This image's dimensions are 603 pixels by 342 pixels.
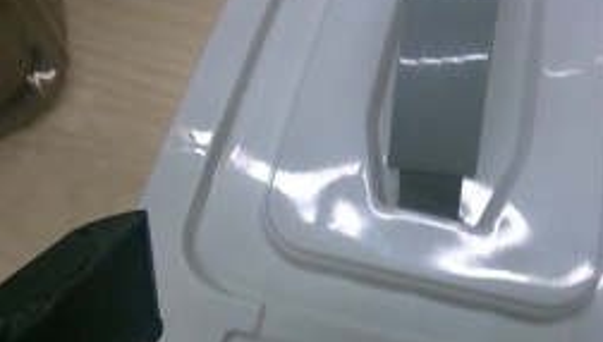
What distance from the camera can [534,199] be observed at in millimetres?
151

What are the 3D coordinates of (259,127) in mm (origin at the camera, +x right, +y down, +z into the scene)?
(-14, -14, 177)

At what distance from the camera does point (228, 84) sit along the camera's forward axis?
18.2 cm

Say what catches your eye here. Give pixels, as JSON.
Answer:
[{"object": "white lid", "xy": [467, 182]}]

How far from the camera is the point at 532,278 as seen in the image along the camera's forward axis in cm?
13.5

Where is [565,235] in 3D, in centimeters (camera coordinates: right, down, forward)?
(7.6, 1.8, 14.1)

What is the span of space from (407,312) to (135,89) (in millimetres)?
122

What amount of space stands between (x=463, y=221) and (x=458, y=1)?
0.06 m

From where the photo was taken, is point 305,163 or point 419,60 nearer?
point 419,60

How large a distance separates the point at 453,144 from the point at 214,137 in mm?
75

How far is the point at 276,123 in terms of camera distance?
178 millimetres

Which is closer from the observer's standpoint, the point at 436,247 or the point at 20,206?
the point at 436,247

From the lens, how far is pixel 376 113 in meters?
0.18

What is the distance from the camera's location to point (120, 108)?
18.7 centimetres

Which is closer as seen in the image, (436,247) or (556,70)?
(436,247)

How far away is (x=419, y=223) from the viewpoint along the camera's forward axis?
14.6 centimetres

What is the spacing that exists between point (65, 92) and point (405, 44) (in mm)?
122

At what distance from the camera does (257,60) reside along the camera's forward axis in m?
0.19
